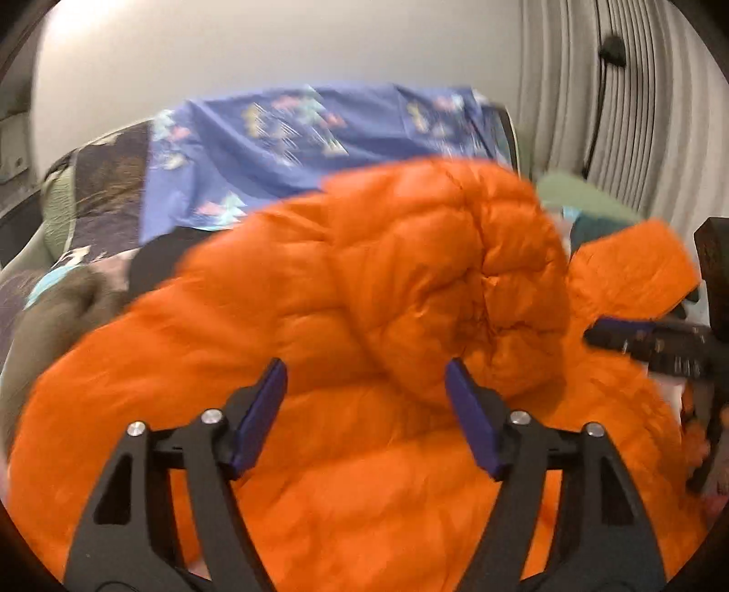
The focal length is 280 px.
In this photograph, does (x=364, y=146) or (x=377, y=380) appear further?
(x=364, y=146)

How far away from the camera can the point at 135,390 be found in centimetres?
11.2

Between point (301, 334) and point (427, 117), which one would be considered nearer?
point (301, 334)

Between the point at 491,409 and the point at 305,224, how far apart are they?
7.07 inches

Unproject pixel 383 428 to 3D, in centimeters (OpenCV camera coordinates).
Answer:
(1.3, 9.7, 17.9)

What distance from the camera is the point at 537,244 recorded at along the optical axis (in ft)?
0.54

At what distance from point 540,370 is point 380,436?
5.08 inches

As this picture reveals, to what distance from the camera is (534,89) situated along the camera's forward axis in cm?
101.3

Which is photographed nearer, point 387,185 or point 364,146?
point 387,185

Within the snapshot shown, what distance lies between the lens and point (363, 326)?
0.609ft

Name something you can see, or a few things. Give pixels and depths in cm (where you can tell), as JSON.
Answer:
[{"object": "dark patterned blanket", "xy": [104, 191]}, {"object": "brown cloth", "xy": [59, 313]}, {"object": "large orange puffer jacket", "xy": [365, 295], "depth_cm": 18.5}, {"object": "blue patterned sheet", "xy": [295, 136], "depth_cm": 82.8}]

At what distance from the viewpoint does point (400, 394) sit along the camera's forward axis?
0.20m

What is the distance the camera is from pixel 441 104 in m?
0.89

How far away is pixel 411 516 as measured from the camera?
12.9cm

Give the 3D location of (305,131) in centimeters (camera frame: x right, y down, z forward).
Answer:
(-20.2, -54.0, 83.2)

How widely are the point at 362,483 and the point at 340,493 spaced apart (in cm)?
1.6

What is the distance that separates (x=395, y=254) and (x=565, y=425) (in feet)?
0.66

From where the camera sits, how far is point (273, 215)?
210mm
